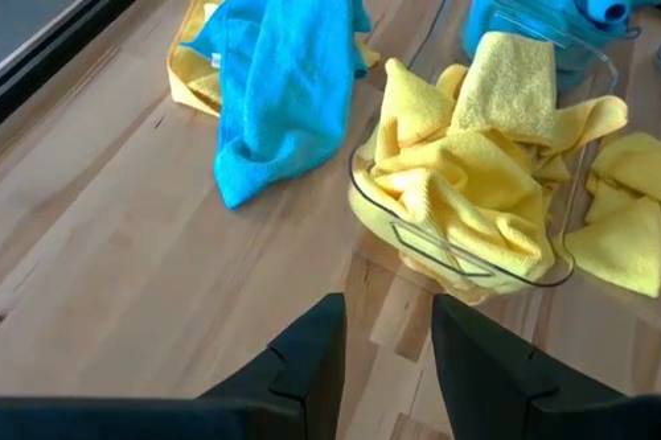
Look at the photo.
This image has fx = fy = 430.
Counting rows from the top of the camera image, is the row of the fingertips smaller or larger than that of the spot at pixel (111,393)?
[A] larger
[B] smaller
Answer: [B]
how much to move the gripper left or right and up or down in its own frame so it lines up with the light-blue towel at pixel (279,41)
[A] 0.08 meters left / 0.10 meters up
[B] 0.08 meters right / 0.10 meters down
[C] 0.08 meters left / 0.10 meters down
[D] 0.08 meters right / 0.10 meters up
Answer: [A]
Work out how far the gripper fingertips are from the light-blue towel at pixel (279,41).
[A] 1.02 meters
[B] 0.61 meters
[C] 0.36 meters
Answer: [C]
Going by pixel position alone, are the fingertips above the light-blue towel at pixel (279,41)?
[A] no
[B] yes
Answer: [A]
